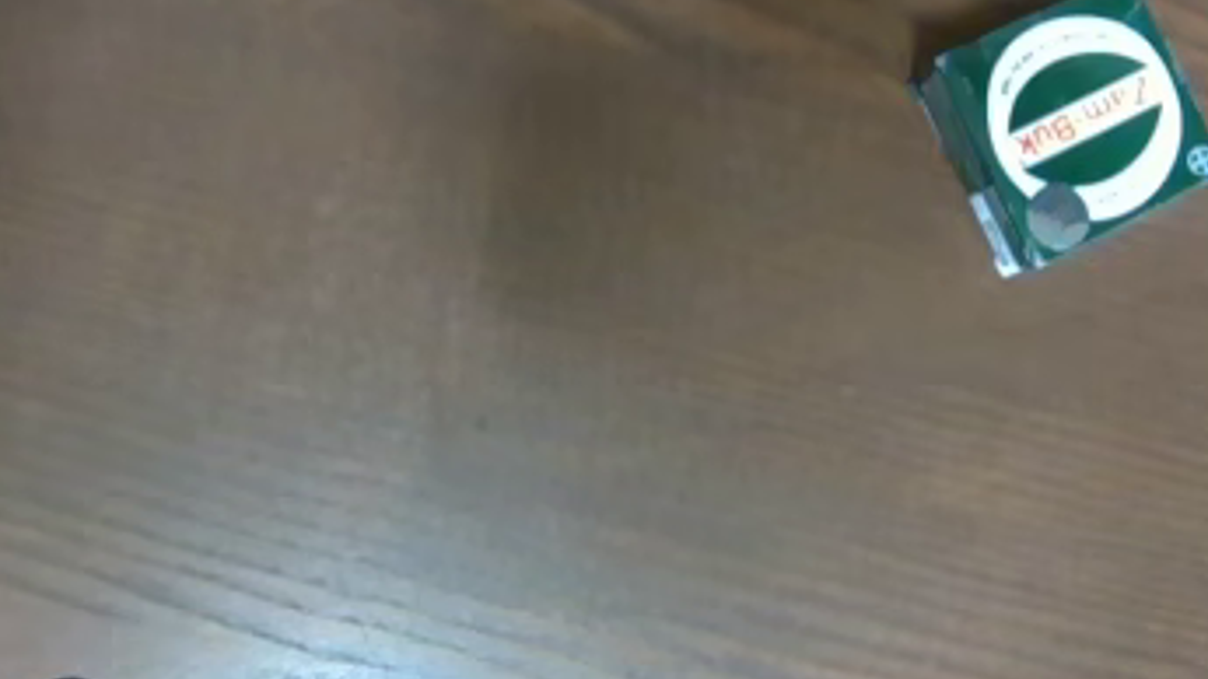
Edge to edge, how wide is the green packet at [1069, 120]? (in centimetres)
around 6.6 centimetres
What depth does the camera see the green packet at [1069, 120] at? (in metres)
around 0.306 metres
